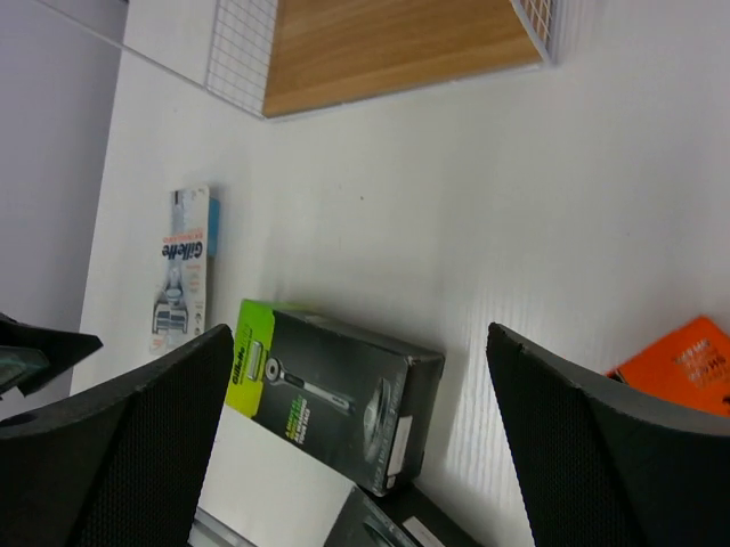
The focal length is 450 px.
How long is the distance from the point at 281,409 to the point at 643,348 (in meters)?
0.260

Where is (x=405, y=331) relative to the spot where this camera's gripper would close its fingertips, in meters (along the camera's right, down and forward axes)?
(0.036, 0.025, 0.210)

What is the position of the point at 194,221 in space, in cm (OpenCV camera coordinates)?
(-19.4, -6.1, 51.3)

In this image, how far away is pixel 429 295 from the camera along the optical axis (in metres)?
0.350

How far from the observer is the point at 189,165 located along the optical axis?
0.570 meters

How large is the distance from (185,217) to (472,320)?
366 millimetres

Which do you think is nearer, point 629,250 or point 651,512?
point 651,512

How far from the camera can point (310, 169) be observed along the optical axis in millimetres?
441

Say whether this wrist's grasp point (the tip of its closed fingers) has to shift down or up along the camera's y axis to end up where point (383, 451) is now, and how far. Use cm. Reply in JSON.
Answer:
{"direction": "down", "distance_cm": 9.8}

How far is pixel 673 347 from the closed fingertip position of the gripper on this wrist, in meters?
0.189

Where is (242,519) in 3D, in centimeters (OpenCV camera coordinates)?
(-12.2, 24.8, 44.7)

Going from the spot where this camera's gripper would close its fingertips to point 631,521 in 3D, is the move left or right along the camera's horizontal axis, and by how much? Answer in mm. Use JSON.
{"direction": "right", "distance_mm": 45}

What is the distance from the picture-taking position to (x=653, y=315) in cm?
26.1

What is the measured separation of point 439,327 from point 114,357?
515 millimetres

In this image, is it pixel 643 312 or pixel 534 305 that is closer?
pixel 643 312

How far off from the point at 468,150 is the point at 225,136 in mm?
318

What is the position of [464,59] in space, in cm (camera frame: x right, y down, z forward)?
(7.8, -16.4, 33.8)

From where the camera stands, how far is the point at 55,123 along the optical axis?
70.7 cm

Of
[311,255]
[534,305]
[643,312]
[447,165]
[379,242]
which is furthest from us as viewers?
[311,255]

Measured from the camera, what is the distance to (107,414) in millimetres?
79

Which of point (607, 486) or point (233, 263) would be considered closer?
point (607, 486)

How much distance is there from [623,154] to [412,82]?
0.172m

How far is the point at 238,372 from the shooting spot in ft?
1.296

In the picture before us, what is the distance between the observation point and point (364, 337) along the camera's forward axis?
1.097 feet

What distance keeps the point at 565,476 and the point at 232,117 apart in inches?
20.84

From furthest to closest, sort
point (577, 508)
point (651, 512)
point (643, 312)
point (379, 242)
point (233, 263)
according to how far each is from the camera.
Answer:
point (233, 263), point (379, 242), point (643, 312), point (577, 508), point (651, 512)

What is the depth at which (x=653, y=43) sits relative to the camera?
10.84 inches
